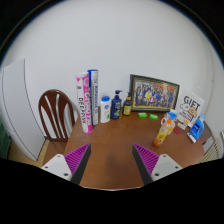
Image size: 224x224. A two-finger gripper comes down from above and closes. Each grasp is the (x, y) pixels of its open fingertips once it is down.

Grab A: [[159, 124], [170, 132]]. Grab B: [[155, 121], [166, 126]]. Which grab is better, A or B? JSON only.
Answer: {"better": "A", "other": "finger_hits_object"}

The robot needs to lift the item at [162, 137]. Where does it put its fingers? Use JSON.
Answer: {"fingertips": [[160, 124], [169, 132]]}

